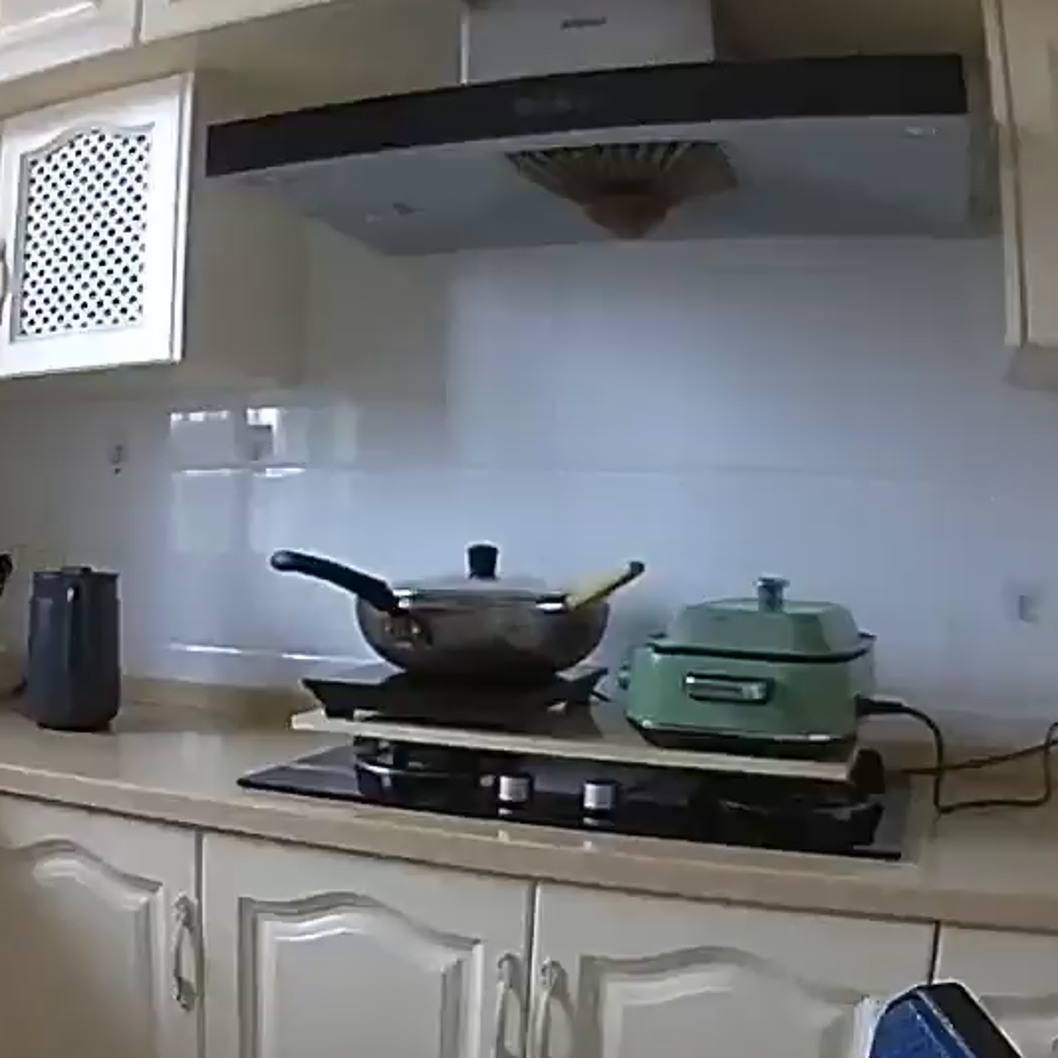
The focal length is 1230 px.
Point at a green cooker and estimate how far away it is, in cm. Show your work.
Position in the image: (741, 677)
Edges: (744, 748), (751, 596)
Apparent span = sqrt((751 - 744)**2 + (748 - 596)**2) = 152 px
Physical span ~ 15.6 cm
Depth = focal length * physical span / apparent span = 1230 * 15.6 / 152 = 126.2 cm
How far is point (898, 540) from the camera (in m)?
1.503
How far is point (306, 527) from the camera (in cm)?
189.7
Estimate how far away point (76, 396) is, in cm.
196.8
